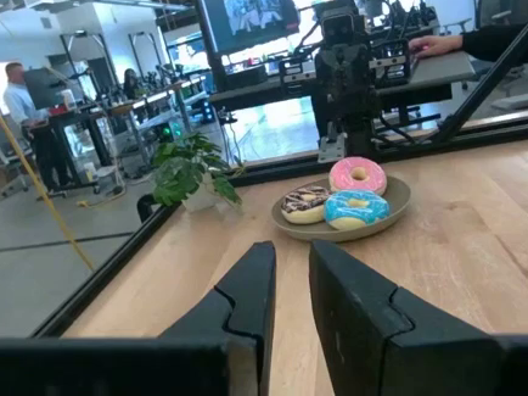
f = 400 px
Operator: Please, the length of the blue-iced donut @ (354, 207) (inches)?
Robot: Best guess, 3.2 in.
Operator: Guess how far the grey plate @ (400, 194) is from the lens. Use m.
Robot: It's roughly 0.554 m from the lens.
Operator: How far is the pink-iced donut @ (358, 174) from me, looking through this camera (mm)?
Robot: Around 576 mm.
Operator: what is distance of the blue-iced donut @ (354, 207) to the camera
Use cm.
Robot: Somewhere near 50.4 cm.
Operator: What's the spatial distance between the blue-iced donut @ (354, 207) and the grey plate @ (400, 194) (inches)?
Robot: Somewhere around 3.7 in.
